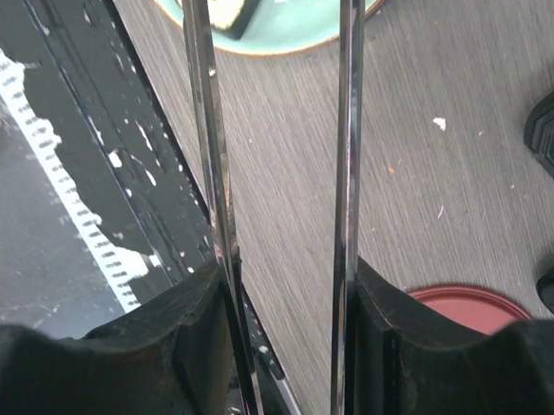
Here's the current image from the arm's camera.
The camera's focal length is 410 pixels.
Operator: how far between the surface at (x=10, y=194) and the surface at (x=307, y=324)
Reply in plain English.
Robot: It's about 11.7 inches.
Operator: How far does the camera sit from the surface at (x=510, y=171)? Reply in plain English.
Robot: That's 10.8 inches.
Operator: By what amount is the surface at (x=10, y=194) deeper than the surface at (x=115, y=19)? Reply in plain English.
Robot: Close to 3.3 inches.
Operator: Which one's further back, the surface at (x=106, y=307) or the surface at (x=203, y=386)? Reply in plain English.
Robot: The surface at (x=106, y=307) is further away.
